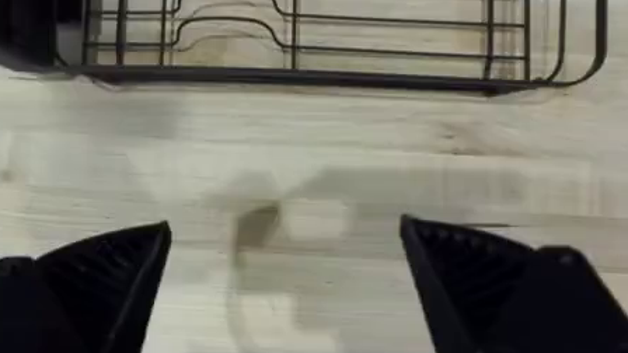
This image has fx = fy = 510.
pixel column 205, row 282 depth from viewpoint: 424mm
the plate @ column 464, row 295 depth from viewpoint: plate not visible
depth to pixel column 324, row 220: 435mm
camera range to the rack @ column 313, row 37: 446mm
